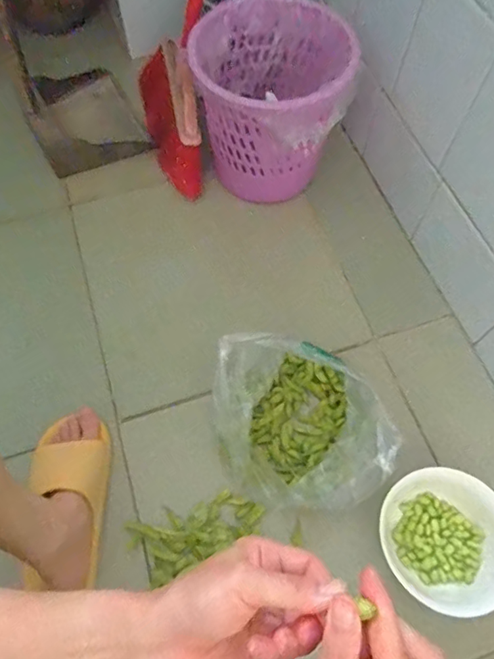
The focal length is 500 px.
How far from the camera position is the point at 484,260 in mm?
668

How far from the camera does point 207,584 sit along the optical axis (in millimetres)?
276

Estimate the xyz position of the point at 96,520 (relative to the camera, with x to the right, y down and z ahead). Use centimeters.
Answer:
(-18.8, 23.7, 61.9)

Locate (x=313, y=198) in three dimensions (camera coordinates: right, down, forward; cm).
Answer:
(11.6, -22.9, 86.0)

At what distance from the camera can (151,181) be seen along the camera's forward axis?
88.0cm

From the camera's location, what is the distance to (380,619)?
26.3cm

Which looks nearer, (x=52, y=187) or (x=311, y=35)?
(x=311, y=35)

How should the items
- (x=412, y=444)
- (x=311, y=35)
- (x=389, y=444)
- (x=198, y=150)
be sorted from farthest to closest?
(x=198, y=150), (x=311, y=35), (x=412, y=444), (x=389, y=444)

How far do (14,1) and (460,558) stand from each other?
1433mm

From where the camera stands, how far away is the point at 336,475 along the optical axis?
0.629 m

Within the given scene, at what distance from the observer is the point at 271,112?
2.103 ft

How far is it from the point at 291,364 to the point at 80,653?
0.477 meters

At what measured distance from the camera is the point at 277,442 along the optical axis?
0.679 m

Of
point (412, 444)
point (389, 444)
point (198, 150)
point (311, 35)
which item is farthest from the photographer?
point (198, 150)

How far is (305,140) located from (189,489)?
1.691ft

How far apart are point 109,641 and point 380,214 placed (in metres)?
0.720

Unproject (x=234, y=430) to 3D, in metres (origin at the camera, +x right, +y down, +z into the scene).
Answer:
(-0.016, 0.132, 0.654)

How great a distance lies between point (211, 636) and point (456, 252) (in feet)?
2.026

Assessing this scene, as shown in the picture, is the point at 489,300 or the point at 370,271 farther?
the point at 370,271

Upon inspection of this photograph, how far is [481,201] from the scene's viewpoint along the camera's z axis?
64.1cm

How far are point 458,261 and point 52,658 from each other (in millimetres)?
670

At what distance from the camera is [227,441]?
2.152ft

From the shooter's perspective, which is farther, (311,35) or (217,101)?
(311,35)
